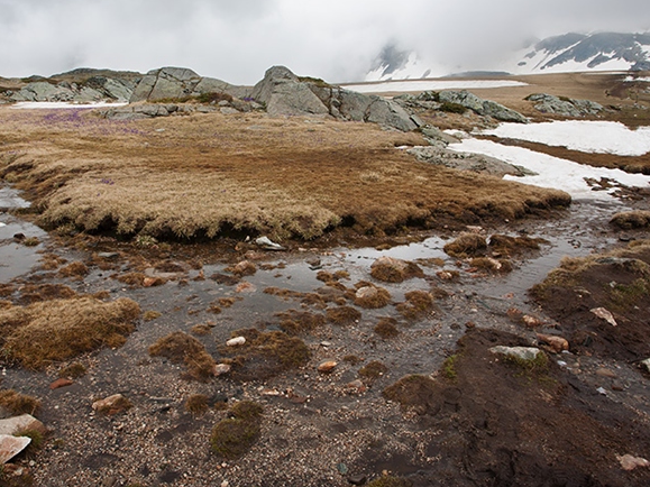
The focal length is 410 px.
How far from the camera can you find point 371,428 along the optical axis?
949 cm

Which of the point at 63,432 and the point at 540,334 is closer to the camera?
the point at 63,432

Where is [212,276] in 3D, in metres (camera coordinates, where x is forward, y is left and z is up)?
(16.56, 4.74, -1.34)

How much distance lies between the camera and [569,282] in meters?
17.3

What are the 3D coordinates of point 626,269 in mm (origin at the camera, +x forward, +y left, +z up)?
(18177, -11670, -912)

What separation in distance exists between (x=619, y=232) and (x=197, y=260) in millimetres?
23796

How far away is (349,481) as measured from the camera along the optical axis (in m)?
8.10

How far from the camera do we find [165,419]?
9.00m

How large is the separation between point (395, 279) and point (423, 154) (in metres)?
29.4

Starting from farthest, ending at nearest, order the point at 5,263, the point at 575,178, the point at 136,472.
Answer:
the point at 575,178 → the point at 5,263 → the point at 136,472

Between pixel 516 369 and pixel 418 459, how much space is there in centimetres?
469

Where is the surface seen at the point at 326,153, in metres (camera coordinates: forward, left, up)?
(43.89, 0.14, 9.89)

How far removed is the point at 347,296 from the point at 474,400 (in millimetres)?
5948

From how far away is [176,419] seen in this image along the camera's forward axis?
905 centimetres

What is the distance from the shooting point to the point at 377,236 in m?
23.3

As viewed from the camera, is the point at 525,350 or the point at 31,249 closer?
the point at 525,350

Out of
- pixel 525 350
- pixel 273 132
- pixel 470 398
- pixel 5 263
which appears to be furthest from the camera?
pixel 273 132

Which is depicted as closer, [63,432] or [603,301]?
[63,432]

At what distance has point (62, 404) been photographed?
8933 mm

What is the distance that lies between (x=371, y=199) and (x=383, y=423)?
63.2 ft

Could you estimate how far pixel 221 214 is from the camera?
2143 cm

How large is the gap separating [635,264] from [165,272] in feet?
62.1

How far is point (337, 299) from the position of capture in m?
15.3
